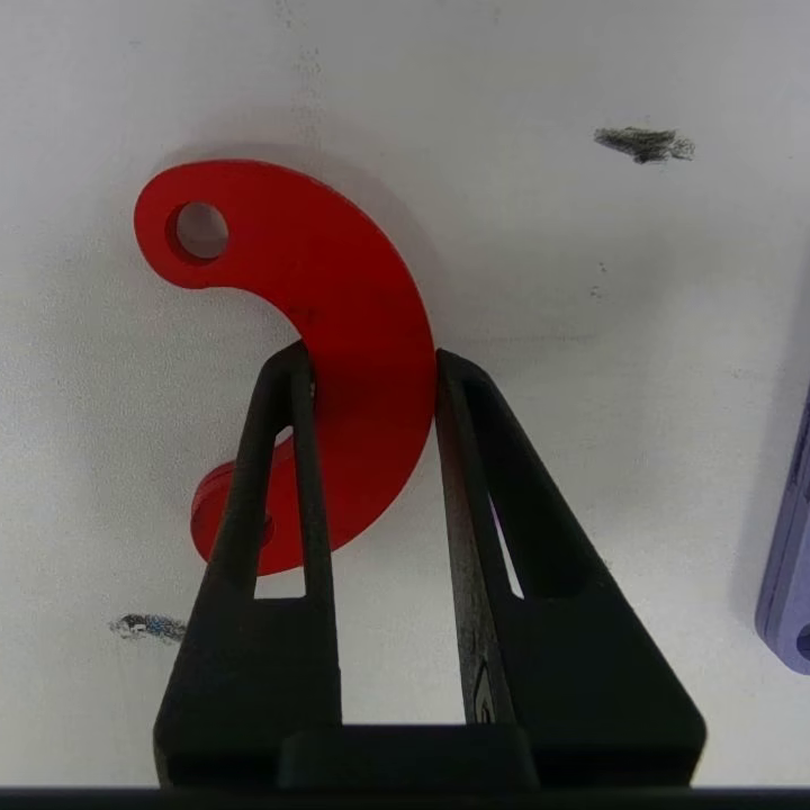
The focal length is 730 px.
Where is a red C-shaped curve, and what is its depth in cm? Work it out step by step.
Pixel: (326, 304)
Edges: (210, 161), (411, 473)
Size in pixels = √((411 - 210)² + (473 - 161)²) = 371 px
Real size ≈ 5.8 cm
Depth = focal length × real size / size in pixels = 730 × 5.8 / 371 = 11.4 cm
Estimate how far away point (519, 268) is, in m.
0.12
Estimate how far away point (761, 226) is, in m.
0.12
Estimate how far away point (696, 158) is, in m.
0.12
